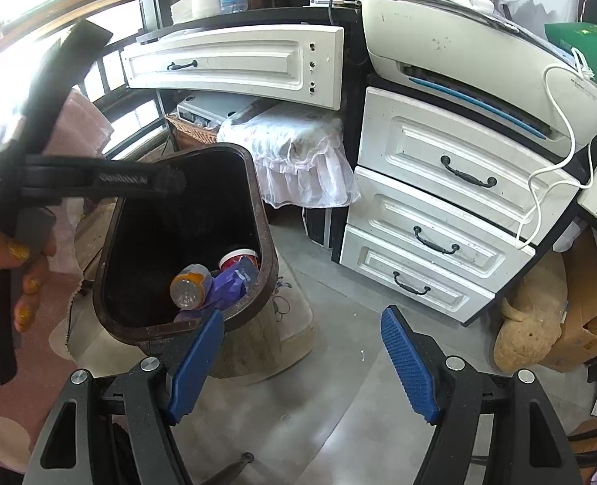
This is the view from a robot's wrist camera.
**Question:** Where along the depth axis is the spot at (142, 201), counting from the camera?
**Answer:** I'd estimate 38.5 cm.

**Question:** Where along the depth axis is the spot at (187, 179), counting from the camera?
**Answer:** 41.2 cm or so.

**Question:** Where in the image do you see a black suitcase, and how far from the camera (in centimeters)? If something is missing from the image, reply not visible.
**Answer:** not visible

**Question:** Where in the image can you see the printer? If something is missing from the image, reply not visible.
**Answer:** (477, 52)

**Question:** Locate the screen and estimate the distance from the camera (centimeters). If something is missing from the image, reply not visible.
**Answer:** not visible

